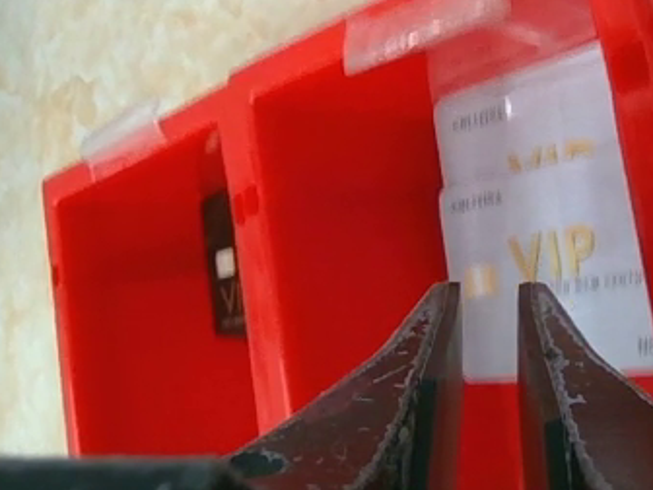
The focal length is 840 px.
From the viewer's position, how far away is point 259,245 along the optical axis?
21.9cm

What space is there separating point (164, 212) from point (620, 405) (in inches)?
10.05

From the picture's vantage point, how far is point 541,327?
0.376 feet

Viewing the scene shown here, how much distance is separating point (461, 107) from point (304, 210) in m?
0.052

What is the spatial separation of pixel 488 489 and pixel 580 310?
6.8 cm

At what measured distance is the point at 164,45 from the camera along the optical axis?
415 millimetres

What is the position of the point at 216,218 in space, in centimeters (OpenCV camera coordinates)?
(-3.9, -1.0, 32.8)

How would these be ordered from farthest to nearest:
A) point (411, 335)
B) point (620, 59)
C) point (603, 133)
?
point (603, 133), point (620, 59), point (411, 335)

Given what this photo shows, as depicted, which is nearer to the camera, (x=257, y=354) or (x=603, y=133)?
(x=603, y=133)

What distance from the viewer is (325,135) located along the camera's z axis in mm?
230

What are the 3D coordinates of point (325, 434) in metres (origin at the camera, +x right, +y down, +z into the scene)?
(0.000, 0.018, 0.085)

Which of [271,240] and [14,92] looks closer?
[271,240]

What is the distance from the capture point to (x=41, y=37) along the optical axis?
1.707 ft

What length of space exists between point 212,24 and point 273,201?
187mm

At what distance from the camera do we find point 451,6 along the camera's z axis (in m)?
0.163

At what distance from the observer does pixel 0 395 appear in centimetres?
59.0

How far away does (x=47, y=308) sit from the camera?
1.729 ft

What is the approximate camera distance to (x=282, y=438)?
0.282ft

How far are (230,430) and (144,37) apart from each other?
20.2 cm

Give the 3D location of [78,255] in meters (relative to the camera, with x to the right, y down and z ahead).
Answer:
(-0.082, 0.003, 0.312)

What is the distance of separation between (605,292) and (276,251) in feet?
0.269

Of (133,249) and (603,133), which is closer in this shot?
(603,133)

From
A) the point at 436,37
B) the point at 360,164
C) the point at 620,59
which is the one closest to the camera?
the point at 620,59
